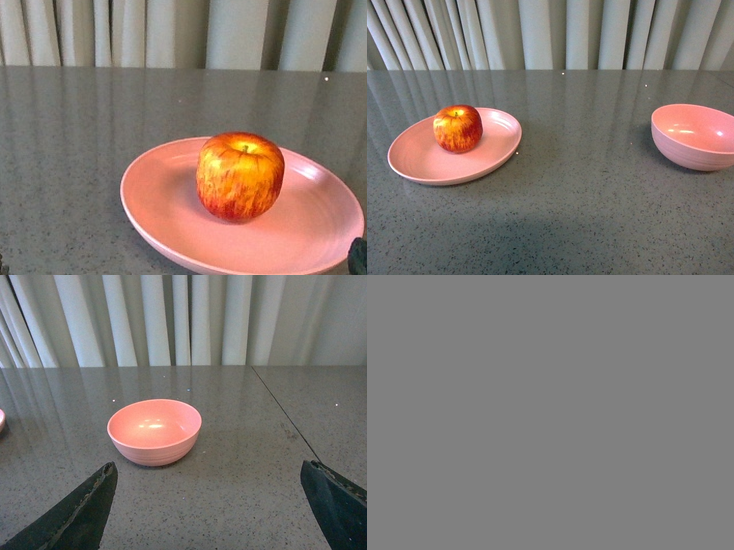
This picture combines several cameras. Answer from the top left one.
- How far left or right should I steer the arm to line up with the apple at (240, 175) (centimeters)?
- 7.3 centimeters right
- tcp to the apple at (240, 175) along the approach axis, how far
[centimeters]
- 18.3 centimeters
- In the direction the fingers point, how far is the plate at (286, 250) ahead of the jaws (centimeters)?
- 16.0 centimeters
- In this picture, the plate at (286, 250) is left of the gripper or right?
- Right
